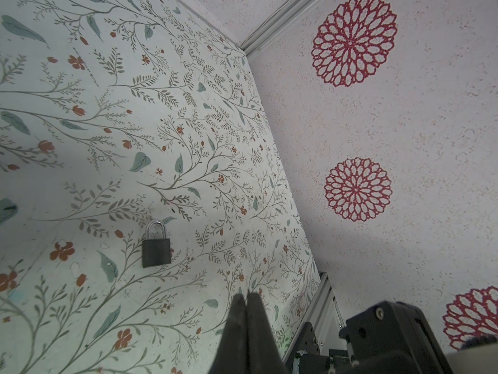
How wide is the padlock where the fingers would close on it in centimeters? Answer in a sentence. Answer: The padlock measures 3.0 cm across.
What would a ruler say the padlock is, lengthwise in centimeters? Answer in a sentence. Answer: From one end to the other, the padlock is roughly 5.2 cm.
